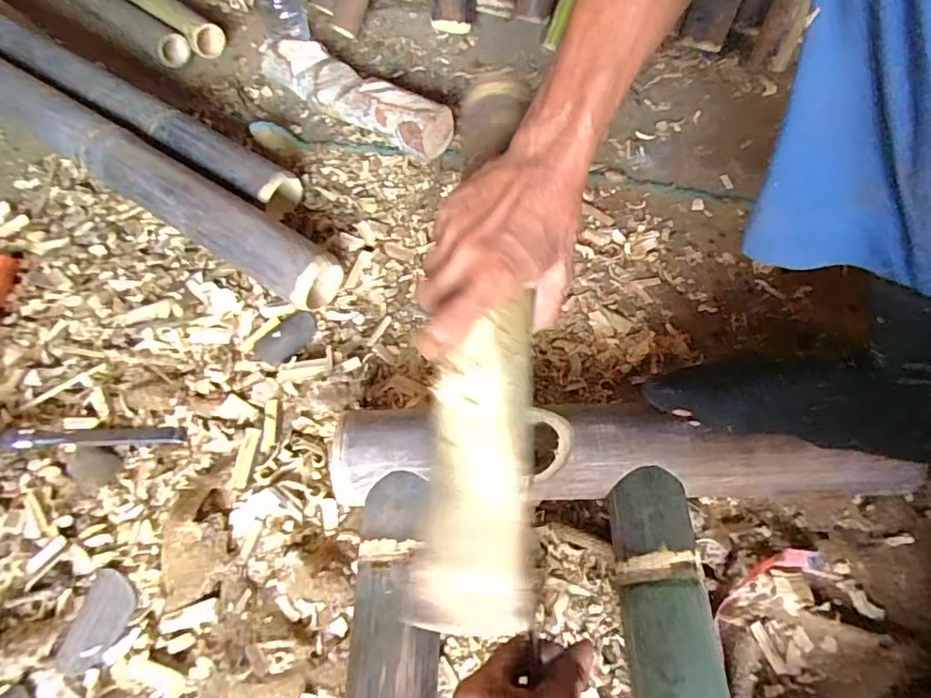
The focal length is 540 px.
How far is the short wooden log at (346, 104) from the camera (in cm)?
78.8
